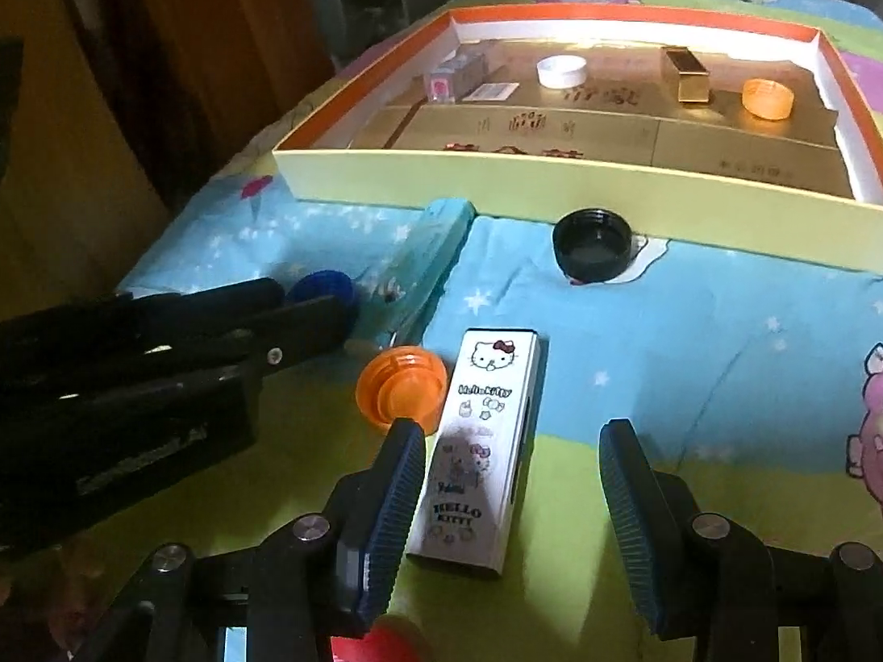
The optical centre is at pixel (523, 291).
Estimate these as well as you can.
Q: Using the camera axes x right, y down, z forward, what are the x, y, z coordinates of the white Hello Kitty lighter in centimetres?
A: (-0.9, 4.1, 13.3)
